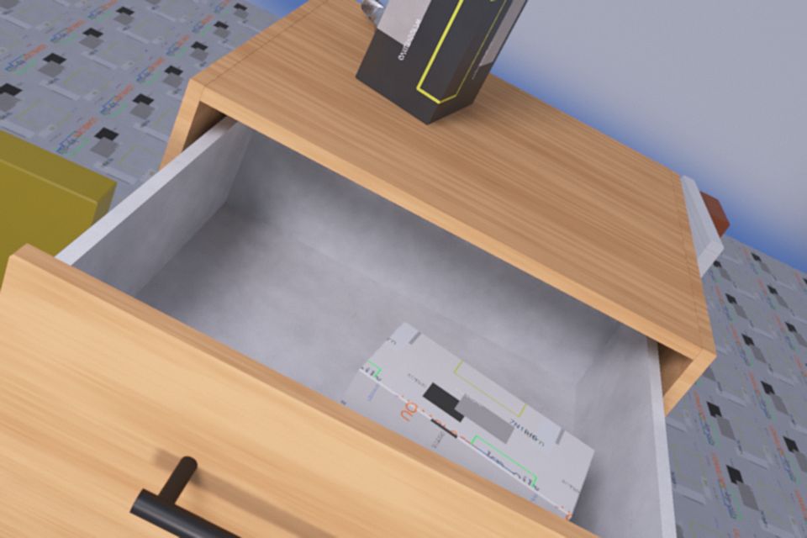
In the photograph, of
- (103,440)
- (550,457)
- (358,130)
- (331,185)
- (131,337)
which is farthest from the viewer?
(331,185)

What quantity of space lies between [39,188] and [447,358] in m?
1.609

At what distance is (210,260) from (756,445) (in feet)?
11.159

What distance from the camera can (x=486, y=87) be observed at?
0.733m

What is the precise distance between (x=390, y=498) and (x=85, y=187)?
5.612 ft

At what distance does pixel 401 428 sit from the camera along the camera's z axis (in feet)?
1.516

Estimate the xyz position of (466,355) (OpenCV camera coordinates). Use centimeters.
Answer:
(4.6, 6.4, 64.0)

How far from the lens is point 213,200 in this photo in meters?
0.617

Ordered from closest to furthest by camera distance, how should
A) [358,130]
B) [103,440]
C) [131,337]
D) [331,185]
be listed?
[131,337] → [103,440] → [358,130] → [331,185]

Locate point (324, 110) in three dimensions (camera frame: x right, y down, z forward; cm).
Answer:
(-5.1, -10.1, 55.3)

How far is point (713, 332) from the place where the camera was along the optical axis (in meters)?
4.206

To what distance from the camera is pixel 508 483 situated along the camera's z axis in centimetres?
44.8

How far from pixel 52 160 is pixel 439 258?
1533mm

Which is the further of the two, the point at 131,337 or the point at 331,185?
the point at 331,185

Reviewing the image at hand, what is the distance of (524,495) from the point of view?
447mm

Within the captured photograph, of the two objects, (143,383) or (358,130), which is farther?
(358,130)

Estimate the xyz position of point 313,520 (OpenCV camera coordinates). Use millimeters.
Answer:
(-39, 110, 378)

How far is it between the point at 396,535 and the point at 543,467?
11.8 centimetres

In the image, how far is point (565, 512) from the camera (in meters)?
0.441

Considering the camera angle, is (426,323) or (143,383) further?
(426,323)

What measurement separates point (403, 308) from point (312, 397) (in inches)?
11.88

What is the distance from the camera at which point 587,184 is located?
656 mm

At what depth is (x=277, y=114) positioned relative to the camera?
1.704 feet
